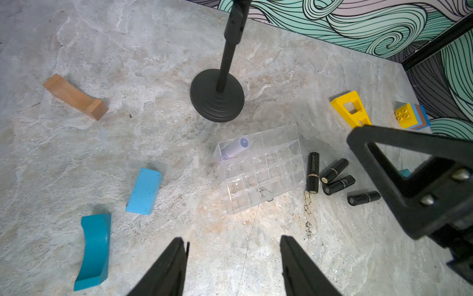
If this image were displayed normally, would the blue block near (144, 191) show up on the left or right half?
Left
If this photo were flipped top-to-bottom, on which side would the blue block near (144, 191) appear, left or right?
Left
